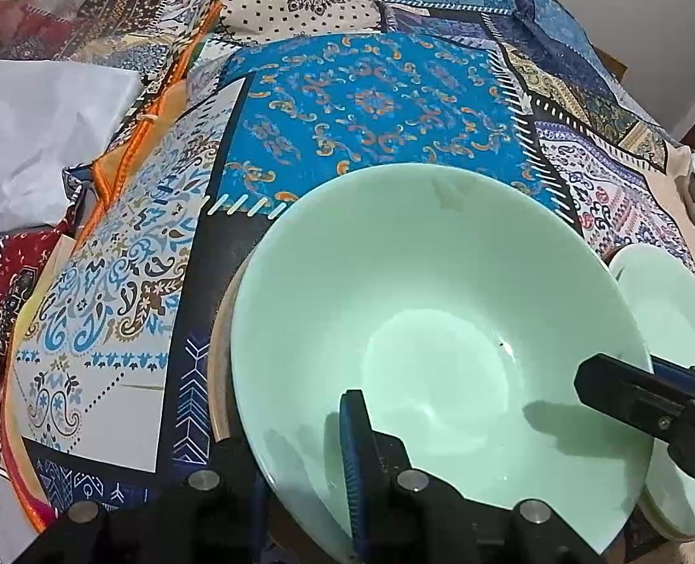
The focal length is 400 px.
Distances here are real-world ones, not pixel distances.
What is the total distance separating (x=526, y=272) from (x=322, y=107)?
0.175 m

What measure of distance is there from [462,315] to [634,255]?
152 mm

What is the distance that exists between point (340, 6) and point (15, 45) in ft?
2.099

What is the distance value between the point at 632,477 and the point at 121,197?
0.319 m

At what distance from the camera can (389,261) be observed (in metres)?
0.152

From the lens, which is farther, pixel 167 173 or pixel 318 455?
pixel 167 173

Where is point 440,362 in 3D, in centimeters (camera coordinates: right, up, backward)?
(3.7, -3.1, -15.3)

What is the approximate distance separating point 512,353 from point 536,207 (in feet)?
0.201

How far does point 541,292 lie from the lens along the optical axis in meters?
0.154

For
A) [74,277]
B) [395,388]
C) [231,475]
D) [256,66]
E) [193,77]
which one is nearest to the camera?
[231,475]

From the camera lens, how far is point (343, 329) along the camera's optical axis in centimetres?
14.2

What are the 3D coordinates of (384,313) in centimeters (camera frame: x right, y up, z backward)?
(1.4, -1.2, -15.4)

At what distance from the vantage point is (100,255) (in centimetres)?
19.7

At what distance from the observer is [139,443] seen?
0.441 ft

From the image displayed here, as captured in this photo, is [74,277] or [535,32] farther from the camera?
[535,32]

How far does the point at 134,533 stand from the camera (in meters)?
0.058

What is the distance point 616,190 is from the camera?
0.264 metres

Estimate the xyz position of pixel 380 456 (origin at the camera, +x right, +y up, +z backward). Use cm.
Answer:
(0.8, -4.0, -8.6)

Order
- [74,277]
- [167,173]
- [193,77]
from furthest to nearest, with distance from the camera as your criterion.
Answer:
[193,77]
[167,173]
[74,277]

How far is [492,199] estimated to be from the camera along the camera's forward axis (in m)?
0.152

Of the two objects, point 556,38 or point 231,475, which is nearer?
point 231,475

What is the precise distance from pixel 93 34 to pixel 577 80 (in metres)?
0.833

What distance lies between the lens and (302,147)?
0.229m
